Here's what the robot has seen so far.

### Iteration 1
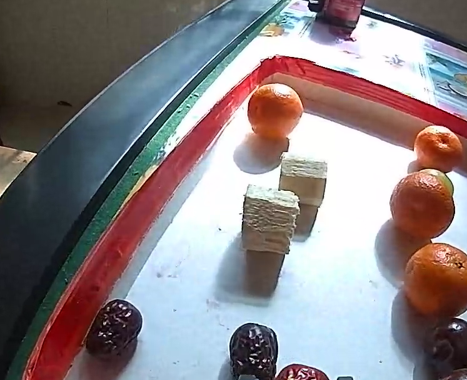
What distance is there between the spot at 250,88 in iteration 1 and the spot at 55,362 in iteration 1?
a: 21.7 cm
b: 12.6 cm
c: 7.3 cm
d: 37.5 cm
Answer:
a: 21.7 cm

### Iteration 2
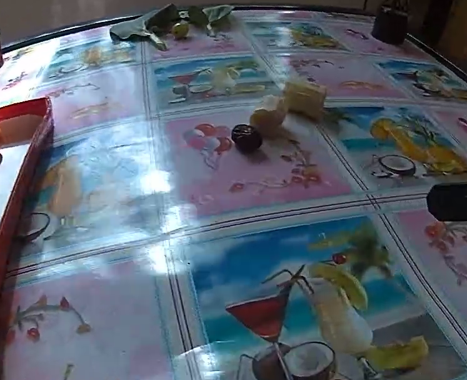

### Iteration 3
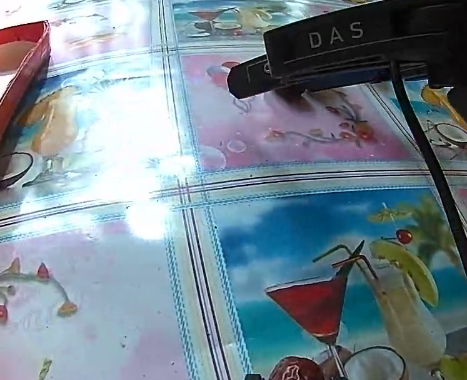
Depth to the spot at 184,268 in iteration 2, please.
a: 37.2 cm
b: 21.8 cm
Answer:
b: 21.8 cm
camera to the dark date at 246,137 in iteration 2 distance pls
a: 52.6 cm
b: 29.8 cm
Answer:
b: 29.8 cm
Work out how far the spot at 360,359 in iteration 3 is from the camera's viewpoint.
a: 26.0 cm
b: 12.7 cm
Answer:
b: 12.7 cm
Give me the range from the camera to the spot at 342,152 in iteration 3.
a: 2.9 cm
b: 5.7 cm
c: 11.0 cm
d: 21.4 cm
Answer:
d: 21.4 cm
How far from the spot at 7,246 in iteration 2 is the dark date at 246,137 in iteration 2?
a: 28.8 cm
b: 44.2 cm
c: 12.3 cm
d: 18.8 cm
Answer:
d: 18.8 cm
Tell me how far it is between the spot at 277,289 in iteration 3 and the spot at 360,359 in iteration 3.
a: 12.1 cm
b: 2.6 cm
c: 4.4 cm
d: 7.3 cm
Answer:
c: 4.4 cm
